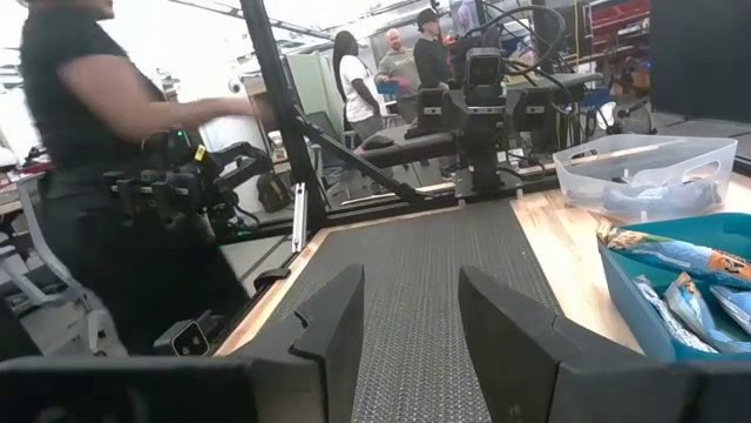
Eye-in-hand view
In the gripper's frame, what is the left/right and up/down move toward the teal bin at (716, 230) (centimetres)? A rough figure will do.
30 to the right, 8 down
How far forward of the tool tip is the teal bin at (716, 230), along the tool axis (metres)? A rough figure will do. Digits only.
0.23
